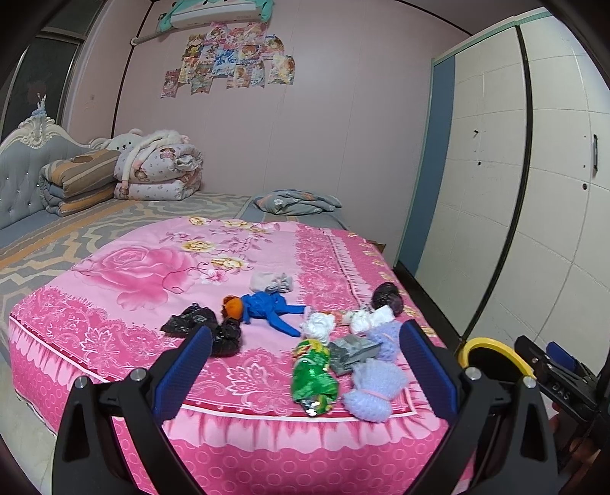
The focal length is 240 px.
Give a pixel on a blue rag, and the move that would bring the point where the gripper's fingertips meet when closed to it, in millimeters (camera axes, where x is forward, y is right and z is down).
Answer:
(266, 305), offset (280, -69, 49)

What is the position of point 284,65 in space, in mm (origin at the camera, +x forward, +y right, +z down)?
(1418, -167, -1581)

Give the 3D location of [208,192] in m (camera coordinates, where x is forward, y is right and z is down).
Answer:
(1.770, -0.801, -0.549)

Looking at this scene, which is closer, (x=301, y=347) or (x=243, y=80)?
(x=301, y=347)

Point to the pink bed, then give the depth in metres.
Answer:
(126, 281), 0.389 metres

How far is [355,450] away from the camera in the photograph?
0.182m

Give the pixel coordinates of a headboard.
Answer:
(22, 167)

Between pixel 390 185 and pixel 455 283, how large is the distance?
1.010 metres

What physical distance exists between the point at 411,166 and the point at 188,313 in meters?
1.984

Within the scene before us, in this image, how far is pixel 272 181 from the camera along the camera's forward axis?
1.825 m

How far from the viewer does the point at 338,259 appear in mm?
722

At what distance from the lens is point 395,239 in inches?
78.68

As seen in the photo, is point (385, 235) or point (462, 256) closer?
point (462, 256)

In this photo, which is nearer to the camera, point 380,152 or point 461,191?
point 461,191

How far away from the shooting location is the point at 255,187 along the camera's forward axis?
184.7 centimetres

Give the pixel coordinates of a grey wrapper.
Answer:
[352,352]

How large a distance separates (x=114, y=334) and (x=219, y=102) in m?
1.959

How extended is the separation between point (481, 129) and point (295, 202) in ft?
4.167

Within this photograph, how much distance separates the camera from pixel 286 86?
150.2 cm

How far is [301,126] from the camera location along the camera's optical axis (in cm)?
164.7

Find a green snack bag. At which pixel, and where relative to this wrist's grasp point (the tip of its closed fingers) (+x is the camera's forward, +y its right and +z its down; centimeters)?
(314,375), offset (10.4, 1.0, 9.3)

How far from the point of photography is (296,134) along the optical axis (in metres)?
1.674
